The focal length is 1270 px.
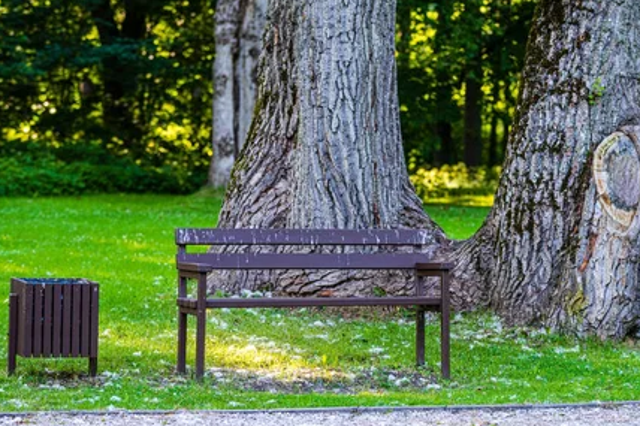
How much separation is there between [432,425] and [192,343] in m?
4.48

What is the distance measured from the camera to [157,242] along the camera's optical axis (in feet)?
73.3

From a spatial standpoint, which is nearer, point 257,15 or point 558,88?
point 558,88

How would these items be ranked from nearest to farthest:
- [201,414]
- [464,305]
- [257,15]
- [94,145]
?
[201,414] < [464,305] < [257,15] < [94,145]

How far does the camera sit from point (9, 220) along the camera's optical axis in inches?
1044

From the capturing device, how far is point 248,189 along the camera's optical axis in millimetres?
14996

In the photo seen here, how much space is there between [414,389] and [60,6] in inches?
1431

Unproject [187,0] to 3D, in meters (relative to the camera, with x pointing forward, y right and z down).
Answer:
(46.09, -4.74, -7.61)

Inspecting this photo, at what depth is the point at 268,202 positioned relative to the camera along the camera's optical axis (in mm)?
14804

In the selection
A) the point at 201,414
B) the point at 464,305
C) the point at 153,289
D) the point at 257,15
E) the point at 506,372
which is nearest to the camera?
the point at 201,414

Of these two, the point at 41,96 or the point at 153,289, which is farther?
the point at 41,96

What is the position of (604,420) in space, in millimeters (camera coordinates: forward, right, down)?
(8733, 1971, 1438)

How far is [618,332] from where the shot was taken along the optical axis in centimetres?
1227

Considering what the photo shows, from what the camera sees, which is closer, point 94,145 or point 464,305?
point 464,305

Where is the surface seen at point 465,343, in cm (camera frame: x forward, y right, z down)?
(1231, 141, 126)

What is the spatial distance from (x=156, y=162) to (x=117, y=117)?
13.7 feet

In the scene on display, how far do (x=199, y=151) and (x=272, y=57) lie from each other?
29738 mm

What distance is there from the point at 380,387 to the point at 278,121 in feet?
17.9

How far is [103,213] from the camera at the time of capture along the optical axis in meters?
29.2

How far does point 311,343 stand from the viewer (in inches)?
486

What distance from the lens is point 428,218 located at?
48.1 ft

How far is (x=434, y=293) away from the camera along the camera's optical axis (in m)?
13.9

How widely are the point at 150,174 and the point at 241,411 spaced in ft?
104
